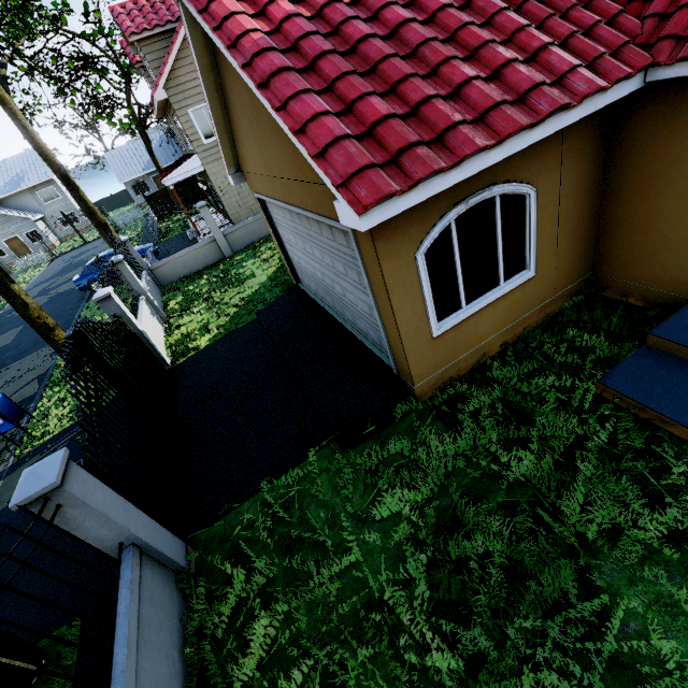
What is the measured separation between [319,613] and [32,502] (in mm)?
3066

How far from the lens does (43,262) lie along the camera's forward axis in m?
34.8

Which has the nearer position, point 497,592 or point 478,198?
point 497,592

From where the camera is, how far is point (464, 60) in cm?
389

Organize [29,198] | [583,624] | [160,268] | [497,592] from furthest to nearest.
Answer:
1. [29,198]
2. [160,268]
3. [497,592]
4. [583,624]

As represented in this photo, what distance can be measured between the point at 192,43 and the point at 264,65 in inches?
99.1

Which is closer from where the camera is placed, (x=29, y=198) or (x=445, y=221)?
(x=445, y=221)

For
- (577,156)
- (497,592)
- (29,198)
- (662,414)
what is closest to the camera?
(497,592)

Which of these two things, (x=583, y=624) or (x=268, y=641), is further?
(x=268, y=641)

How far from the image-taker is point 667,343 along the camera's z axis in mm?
4582

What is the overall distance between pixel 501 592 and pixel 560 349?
3.55 m

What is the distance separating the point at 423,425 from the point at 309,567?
2.43 m

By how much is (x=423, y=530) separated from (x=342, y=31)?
19.0 ft

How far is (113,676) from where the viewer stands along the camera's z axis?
302 cm

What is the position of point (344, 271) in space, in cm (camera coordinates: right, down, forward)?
(1, -121, 572)

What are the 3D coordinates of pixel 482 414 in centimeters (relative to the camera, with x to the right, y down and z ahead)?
(198, 101, 493)

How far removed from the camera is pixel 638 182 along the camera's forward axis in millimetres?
4793

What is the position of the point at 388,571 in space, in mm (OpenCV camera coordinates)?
(509, 2595, 3926)

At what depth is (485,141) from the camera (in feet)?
11.0

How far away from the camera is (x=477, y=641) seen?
3.11 m

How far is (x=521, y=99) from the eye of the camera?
3666 mm

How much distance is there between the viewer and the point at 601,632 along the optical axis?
304 cm

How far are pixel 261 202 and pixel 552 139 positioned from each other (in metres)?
6.19
